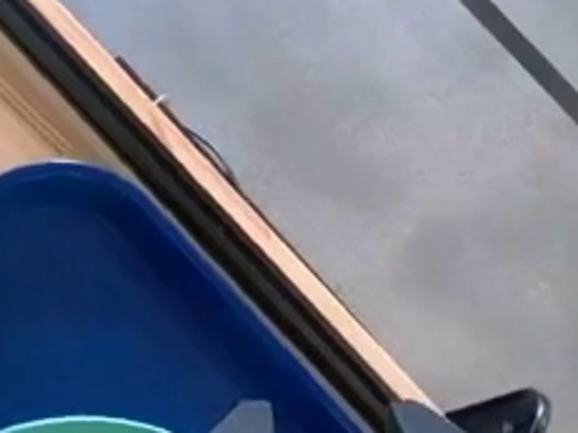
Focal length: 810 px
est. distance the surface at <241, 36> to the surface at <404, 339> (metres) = 0.69
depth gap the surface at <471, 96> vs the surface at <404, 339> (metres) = 0.31
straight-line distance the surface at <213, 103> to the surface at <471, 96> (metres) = 0.60
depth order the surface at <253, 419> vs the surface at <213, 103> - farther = surface at <213, 103>
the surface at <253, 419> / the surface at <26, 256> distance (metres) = 0.40
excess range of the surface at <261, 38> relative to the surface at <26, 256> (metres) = 1.23
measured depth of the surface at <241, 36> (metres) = 1.68
